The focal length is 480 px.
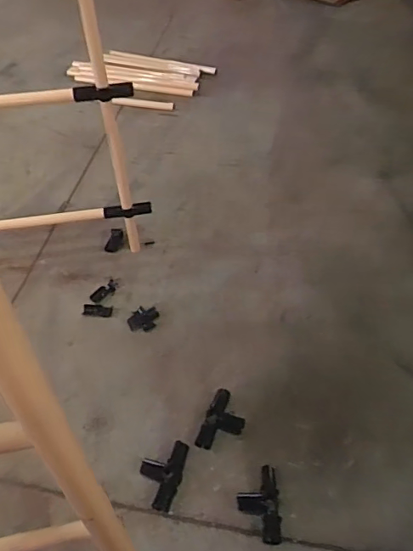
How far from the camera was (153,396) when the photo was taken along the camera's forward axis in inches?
43.27

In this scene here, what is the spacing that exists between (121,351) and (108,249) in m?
0.388

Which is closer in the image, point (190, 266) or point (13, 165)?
point (190, 266)

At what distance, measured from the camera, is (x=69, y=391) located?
1.084 m

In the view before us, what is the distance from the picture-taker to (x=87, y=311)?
1276mm

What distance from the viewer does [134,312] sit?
126.4 cm

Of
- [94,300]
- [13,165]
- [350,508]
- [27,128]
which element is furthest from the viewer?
[27,128]

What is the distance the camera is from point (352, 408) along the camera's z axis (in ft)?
3.787

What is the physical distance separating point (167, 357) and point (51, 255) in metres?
0.525

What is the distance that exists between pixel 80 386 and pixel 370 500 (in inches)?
26.03

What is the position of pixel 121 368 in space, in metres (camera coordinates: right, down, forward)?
(-0.206, 0.228, 1.165)

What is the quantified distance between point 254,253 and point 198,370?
0.431m

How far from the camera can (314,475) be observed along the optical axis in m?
1.000

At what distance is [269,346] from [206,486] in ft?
1.193

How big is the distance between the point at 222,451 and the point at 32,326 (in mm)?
556

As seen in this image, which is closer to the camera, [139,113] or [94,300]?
[94,300]

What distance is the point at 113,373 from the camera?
1.154m

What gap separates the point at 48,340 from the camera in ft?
3.888

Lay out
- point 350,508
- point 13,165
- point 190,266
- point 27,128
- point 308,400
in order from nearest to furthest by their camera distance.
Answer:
point 350,508
point 308,400
point 190,266
point 13,165
point 27,128

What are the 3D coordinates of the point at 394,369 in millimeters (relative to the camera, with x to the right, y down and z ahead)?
(435, 218, 1109)

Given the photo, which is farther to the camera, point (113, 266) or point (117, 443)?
point (113, 266)

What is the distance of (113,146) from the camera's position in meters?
1.127

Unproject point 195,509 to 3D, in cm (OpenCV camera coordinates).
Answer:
(-2.3, 47.5, 97.1)
